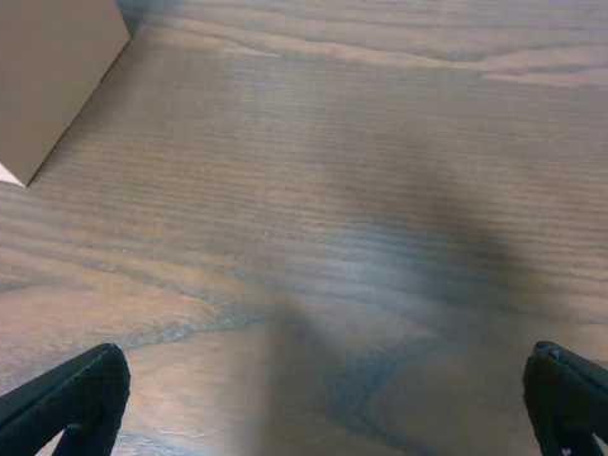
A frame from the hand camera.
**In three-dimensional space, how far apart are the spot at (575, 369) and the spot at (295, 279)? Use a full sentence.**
Measured in 3D, the distance from the spot at (575, 369) to the spot at (295, 279) is 13.7 cm.

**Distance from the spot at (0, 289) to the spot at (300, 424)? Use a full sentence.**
A straight line from the spot at (300, 424) to the spot at (0, 289) would be 15.7 cm long.

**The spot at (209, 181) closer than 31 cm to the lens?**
Yes.

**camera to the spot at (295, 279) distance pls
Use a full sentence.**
The depth of the spot at (295, 279) is 20.1 cm.

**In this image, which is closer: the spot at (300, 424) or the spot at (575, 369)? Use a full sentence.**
Of the spot at (575, 369) and the spot at (300, 424), the one nearer the lens is the spot at (575, 369).

